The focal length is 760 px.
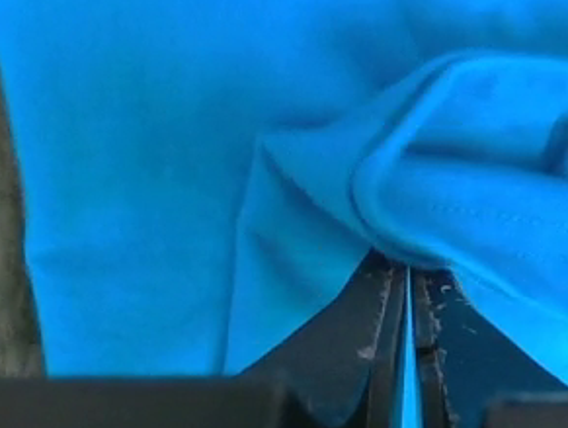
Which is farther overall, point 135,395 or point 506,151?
point 506,151

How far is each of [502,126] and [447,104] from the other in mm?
13

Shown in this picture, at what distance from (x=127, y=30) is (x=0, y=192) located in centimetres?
3.5

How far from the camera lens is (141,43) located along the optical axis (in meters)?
0.14

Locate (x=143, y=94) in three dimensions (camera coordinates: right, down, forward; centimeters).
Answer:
(-2.4, -2.1, 14.0)

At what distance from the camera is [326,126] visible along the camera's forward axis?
146 millimetres

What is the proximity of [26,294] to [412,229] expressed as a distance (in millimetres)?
70

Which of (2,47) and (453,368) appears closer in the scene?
(453,368)

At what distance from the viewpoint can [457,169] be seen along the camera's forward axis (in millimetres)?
147

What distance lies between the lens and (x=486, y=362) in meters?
0.09

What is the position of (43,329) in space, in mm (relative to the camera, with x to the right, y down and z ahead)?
(-42, 20, 147)

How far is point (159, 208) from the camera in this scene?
0.15m

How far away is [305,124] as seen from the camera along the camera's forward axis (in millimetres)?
147

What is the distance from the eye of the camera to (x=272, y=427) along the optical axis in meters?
0.04

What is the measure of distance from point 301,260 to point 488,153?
0.04 metres

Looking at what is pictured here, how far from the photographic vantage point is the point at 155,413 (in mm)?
35

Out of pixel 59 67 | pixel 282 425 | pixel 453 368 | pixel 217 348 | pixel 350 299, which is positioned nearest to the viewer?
pixel 282 425

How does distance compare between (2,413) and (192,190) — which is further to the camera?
(192,190)

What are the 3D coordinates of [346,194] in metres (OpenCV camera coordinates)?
(0.012, -0.004, 0.143)

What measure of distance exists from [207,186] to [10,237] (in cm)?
3.4

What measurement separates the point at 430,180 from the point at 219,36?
1.88 inches

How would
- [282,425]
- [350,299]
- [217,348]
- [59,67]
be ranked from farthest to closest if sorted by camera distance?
[217,348], [59,67], [350,299], [282,425]

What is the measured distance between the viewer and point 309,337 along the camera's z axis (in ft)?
0.32
